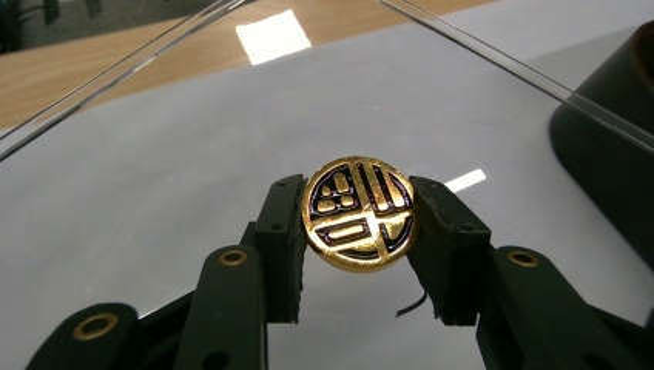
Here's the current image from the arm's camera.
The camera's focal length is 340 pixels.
Q1. Say how far the point at 241,230 is from the point at 209,117.
(A) 706 millimeters
(B) 76 millimeters
(C) 336 millimeters
(D) 160 millimeters
A1. B

Q2. Say how far the point at 102,190 is from the point at 77,219.
A2. 18 millimeters

Q3. Say how far the point at 121,267 is from the point at 119,84.
(A) 78 millimeters
(B) 119 millimeters
A3. B

